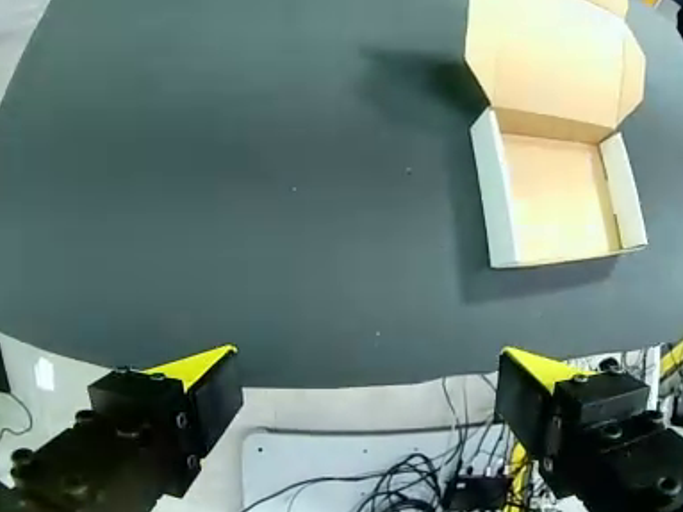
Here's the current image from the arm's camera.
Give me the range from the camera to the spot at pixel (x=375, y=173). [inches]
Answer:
13 in
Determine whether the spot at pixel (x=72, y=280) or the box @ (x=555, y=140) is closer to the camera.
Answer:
The spot at pixel (x=72, y=280)
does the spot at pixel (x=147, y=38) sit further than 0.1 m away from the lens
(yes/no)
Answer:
Yes
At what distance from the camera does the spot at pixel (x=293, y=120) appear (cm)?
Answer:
31 cm
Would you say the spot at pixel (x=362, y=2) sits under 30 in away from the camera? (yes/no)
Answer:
Yes
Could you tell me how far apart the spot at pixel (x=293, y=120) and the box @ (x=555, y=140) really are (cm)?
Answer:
28 cm
